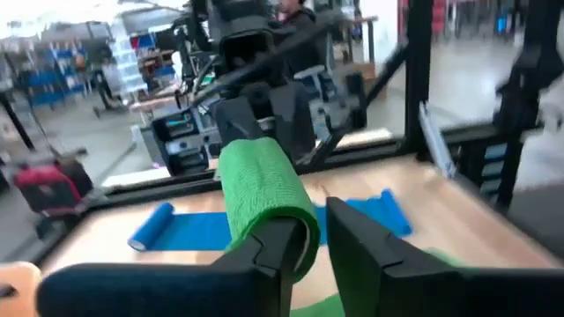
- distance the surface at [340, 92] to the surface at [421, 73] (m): 0.393
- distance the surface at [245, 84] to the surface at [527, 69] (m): 0.630
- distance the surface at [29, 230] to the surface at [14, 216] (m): 0.440
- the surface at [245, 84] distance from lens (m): 0.238
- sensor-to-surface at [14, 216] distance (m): 2.461
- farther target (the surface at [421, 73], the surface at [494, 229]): surface at [421, 73]
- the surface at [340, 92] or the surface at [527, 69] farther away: surface at [527, 69]
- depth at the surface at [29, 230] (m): 2.210
